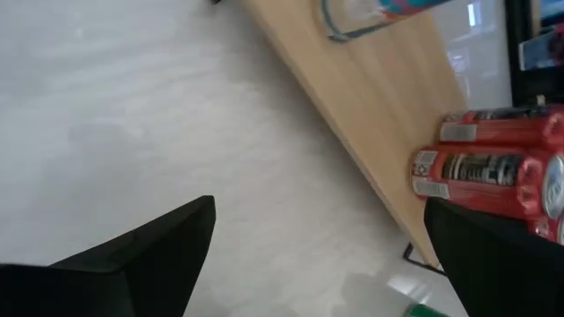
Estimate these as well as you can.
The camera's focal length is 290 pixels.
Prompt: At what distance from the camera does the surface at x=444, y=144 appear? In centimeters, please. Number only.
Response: 33.5

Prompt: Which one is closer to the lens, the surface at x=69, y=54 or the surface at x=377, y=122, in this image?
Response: surface at x=69, y=54

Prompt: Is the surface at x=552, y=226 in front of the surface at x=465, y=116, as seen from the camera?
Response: Yes

